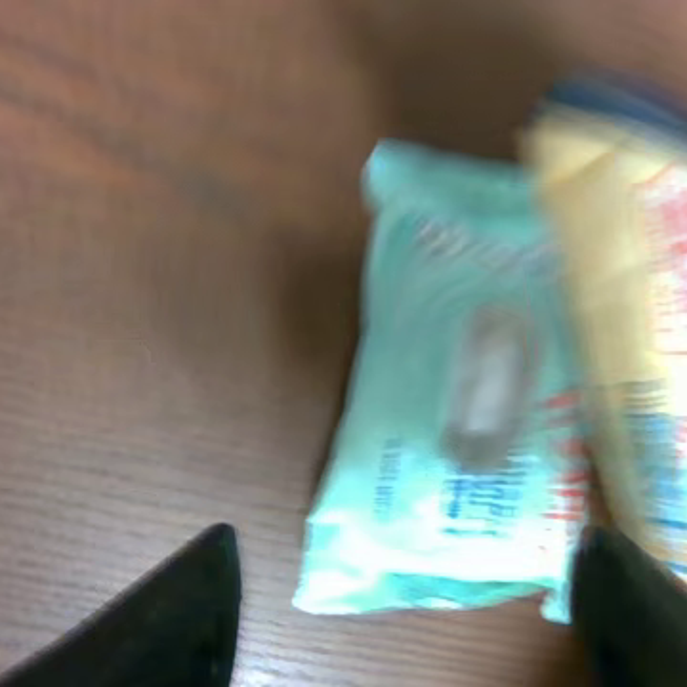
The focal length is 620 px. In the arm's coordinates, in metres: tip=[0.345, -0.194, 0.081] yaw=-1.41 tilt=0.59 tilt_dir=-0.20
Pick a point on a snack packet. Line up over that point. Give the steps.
Snack packet: pixel (449, 514)
Where the gripper would land: (340, 497)
Error right in the picture ≈ 0.027 m
Error up in the picture ≈ -0.003 m
Picture right, in the arm's axes = (cos(yaw), sin(yaw)) = (cos(-1.41), sin(-1.41)) = (0.160, -0.987)
Picture up, in the arm's axes = (-sin(yaw), cos(yaw)) = (0.987, 0.160)
Move = error right × picture right + error up × picture up = 0.027 × (0.160, -0.987) + (-0.003) × (0.987, 0.160) = (0.001, -0.027) m
New position = tip + move = (0.345, -0.194) + (0.001, -0.027) = (0.346, -0.221) m
Distance to move = √(0.001² + (-0.027)²) = 0.027 m
Lined up before moving (within 0.02 m)? 0.027 ≥ 0.02, so no
